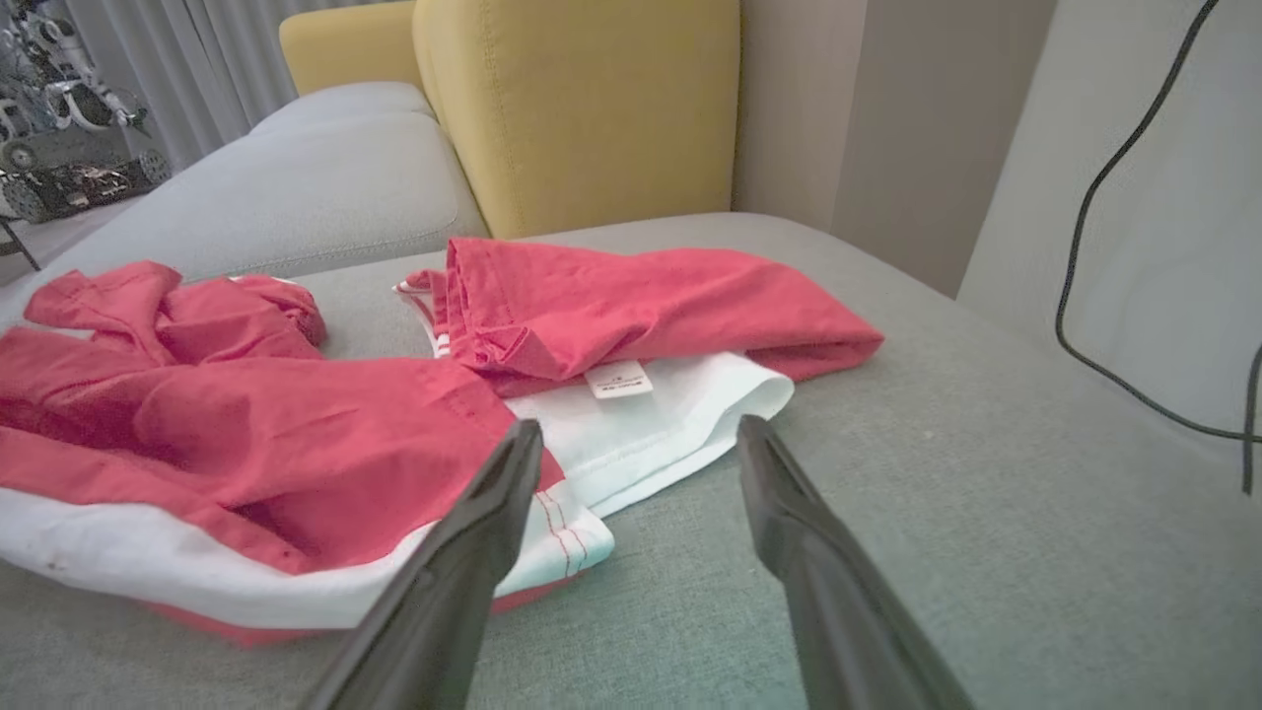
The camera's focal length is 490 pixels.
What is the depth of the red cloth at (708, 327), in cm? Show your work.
Real size ≈ 23.4 cm
Edge pixels: (429, 315), (882, 335)
Apparent size = √((882 − 429)² + (335 − 315)²) = 453 px
Depth = focal length × real size ÷ apparent size = 490 × 23.4 ÷ 453 = 25.3 cm
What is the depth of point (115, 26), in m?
2.40
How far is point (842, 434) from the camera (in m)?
0.22
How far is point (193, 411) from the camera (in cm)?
16.0
